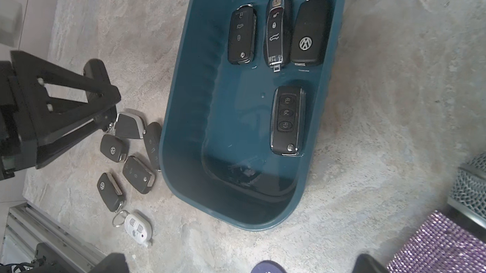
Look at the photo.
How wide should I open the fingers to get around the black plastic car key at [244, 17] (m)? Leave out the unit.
0.034
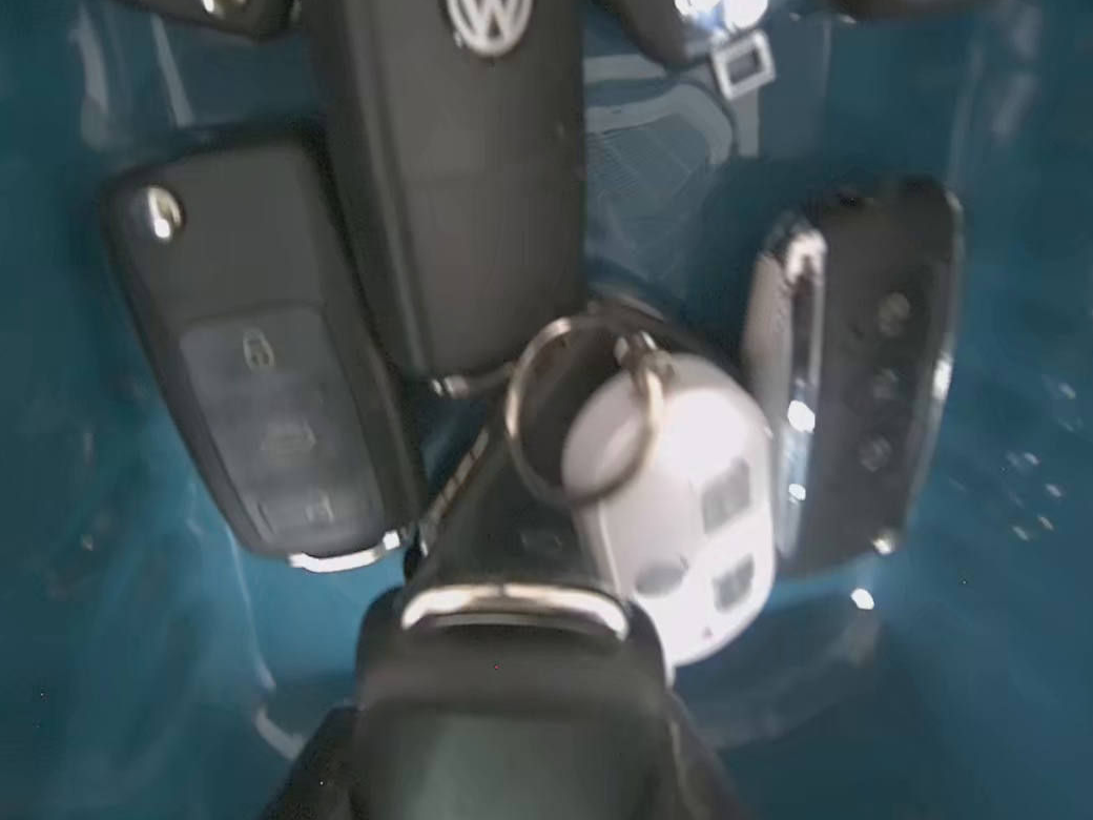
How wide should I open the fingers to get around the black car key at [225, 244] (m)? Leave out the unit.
0.030
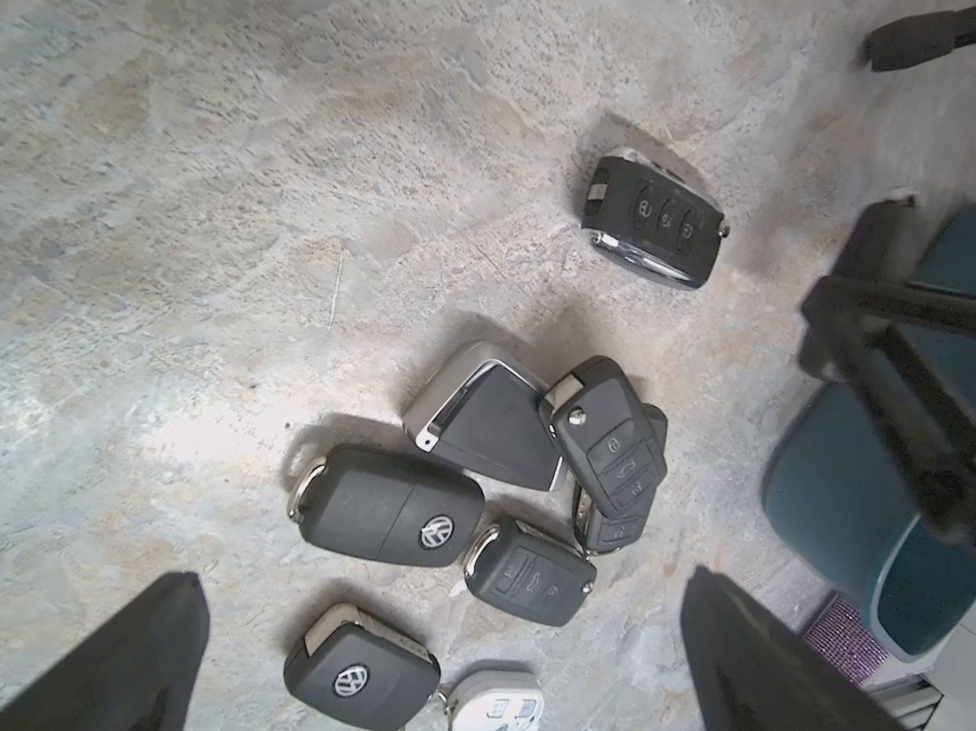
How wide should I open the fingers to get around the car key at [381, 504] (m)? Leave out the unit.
0.034
